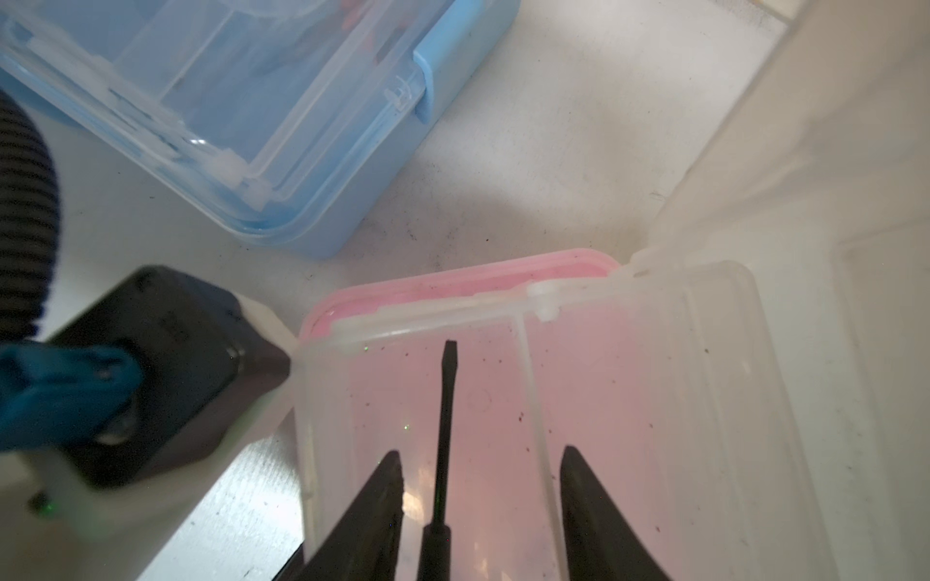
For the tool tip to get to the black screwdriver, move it 8 mm left, 2 mm down and 14 mm back.
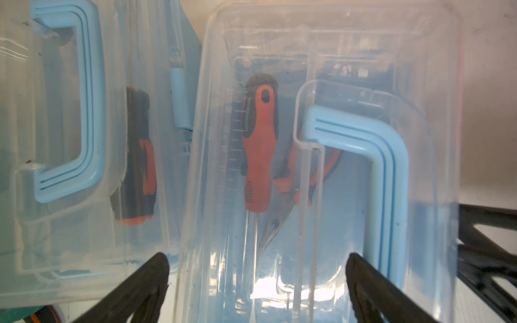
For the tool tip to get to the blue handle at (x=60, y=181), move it 122 mm left, 27 mm up and 32 mm forward.
